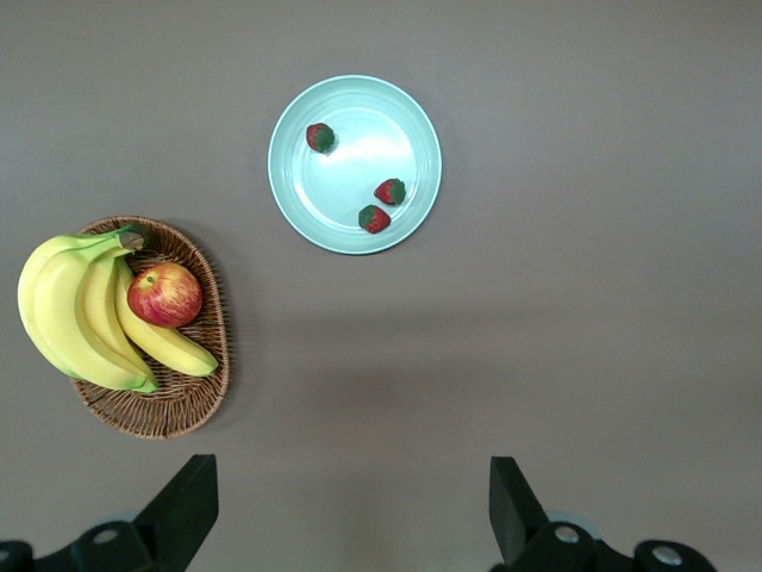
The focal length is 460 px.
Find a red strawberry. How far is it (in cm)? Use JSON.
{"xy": [372, 217], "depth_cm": 52.9}
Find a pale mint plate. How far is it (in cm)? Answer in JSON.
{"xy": [385, 131], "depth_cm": 53.6}
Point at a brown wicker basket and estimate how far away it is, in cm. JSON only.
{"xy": [183, 402], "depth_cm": 59.5}
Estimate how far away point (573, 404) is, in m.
0.589
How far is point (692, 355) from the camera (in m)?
0.573
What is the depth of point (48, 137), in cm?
55.4
